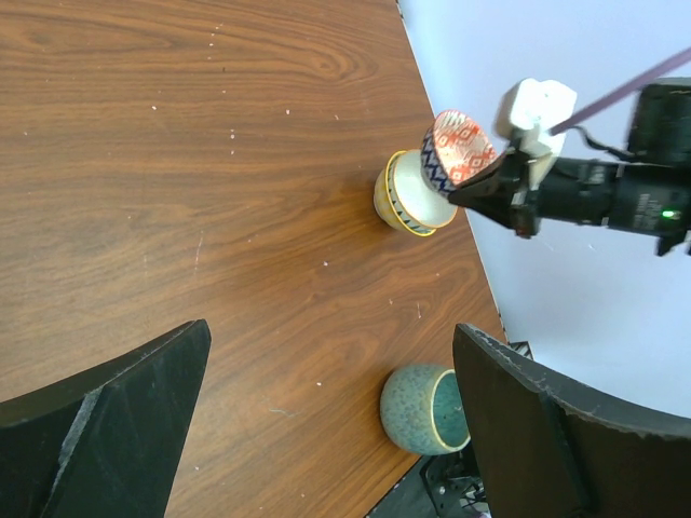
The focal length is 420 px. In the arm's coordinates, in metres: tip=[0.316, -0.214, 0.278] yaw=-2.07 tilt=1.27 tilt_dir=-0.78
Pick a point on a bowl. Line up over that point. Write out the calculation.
Bowl: at (421, 407)
Where the gripper would land: (119, 371)
Error right in the picture: about 0.295 m
Error up in the picture: about -0.028 m
Picture right, in the arm's axes = (cos(yaw), sin(yaw)) = (cos(-2.07), sin(-2.07)) = (-0.479, -0.878)
Picture up, in the arm's axes = (-sin(yaw), cos(yaw)) = (0.878, -0.479)
Move = error right * picture right + error up * picture up = 0.295 * (-0.479, -0.878) + (-0.028) * (0.878, -0.479) = (-0.166, -0.246) m
New position = tip + move = (0.316, -0.214) + (-0.166, -0.246) = (0.150, -0.460) m
Distance to move = sqrt((-0.166)^2 + (-0.246)^2) = 0.297 m
Already lined up (within 0.02 m)? 0.297 >= 0.02, so no
